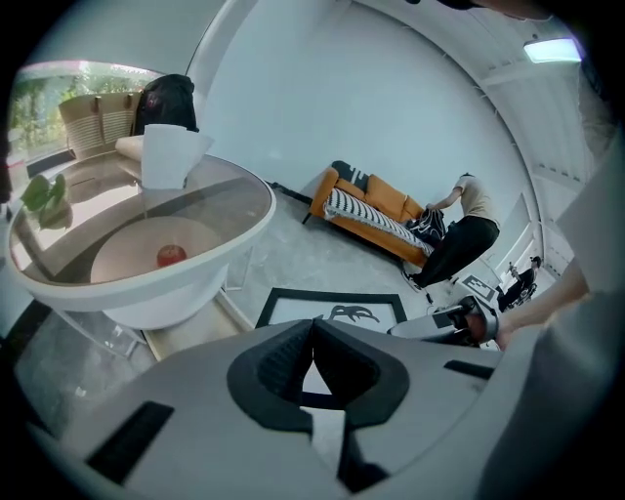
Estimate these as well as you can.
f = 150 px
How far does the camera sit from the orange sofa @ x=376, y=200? about 155.0 centimeters
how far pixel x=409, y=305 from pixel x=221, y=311 about 138.3 centimeters
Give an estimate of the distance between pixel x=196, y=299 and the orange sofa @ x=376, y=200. about 172.7 centimeters
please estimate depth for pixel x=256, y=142 about 147.9 centimeters
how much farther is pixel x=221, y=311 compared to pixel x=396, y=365 about 36.9 centimeters
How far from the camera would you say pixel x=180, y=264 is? about 11.6 centimeters
